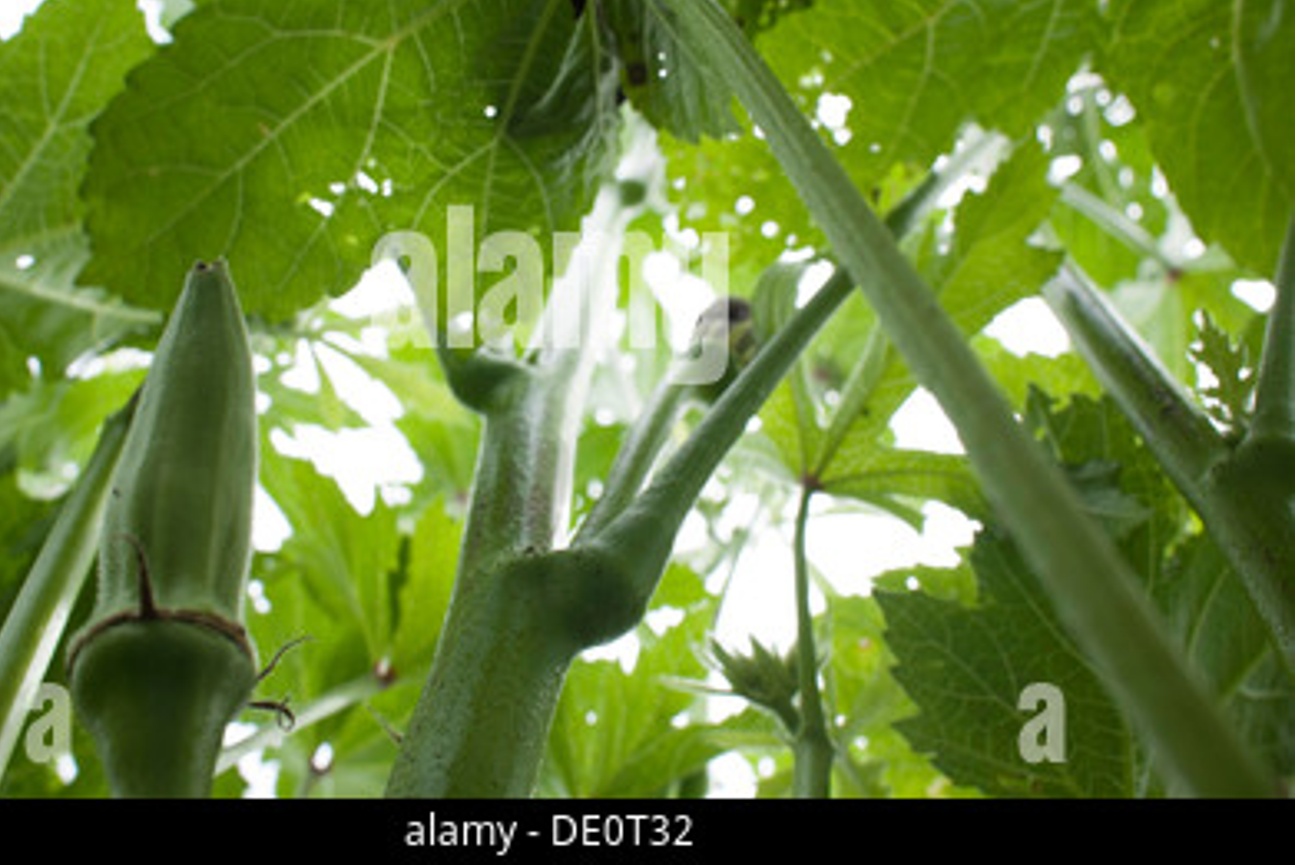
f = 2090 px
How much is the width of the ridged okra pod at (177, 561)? 29 mm
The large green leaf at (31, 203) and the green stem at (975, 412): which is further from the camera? The large green leaf
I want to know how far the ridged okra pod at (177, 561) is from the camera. 433 mm
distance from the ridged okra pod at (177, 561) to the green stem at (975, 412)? 165 mm
